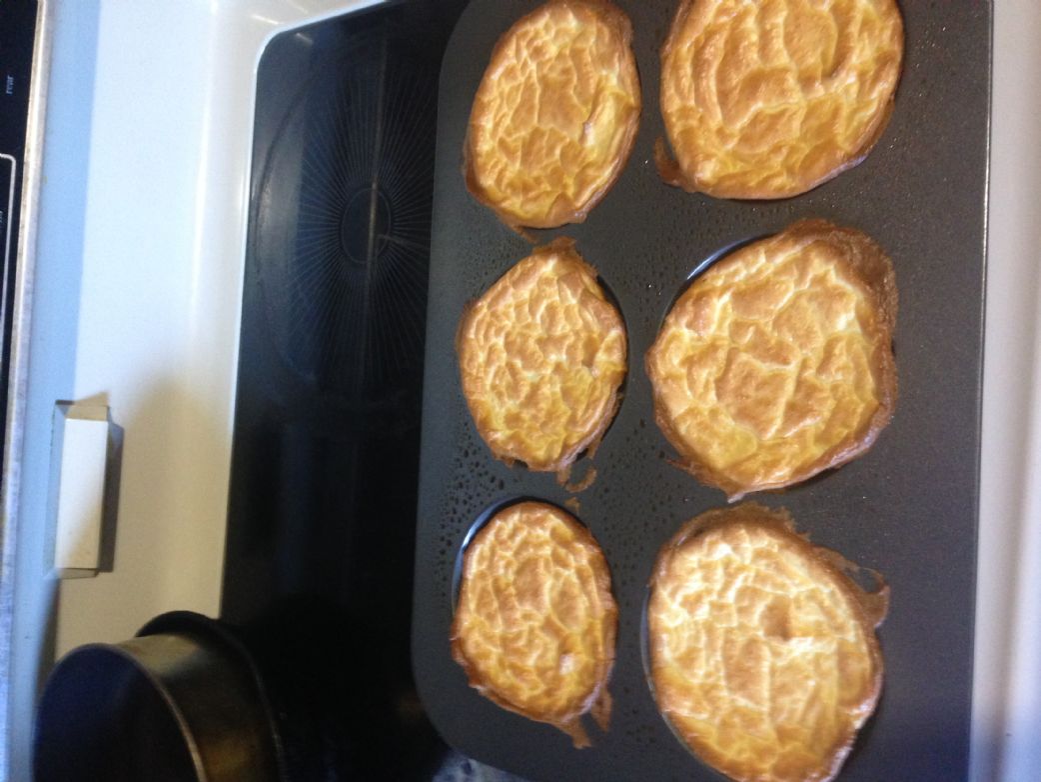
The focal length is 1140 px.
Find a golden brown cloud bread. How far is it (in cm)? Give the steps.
Pixel: (777, 360)
Opposite edges: (694, 474), (869, 239)
Size in pixels = sqrt((869 - 694)**2 + (474 - 239)**2) = 293 px
Real size ~ 10.0 cm
Depth = focal length * real size / size in pixels = 1140 * 10.0 / 293 = 38.9 cm
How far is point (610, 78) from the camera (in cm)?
42.7
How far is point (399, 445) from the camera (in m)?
0.52
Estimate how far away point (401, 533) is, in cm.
52.0
